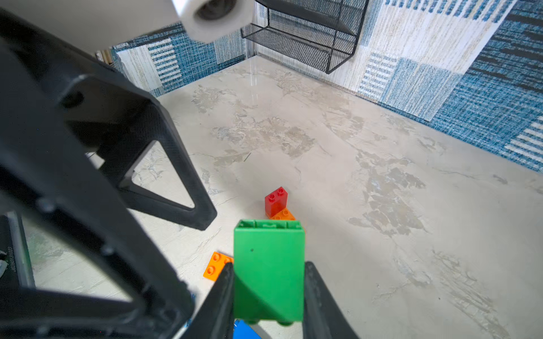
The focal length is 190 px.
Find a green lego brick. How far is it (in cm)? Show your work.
Position in the image: (268, 241)
Edges: (234, 270), (304, 271)
Apparent size = sqrt((304 - 234)**2 + (271 - 270)**2) = 70 px
Physical size ~ 3.3 cm
Depth = focal length * physical size / apparent size = 190 * 3.3 / 70 = 9.0 cm
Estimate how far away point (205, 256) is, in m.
0.275
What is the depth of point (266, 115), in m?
0.489
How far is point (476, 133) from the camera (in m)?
0.436
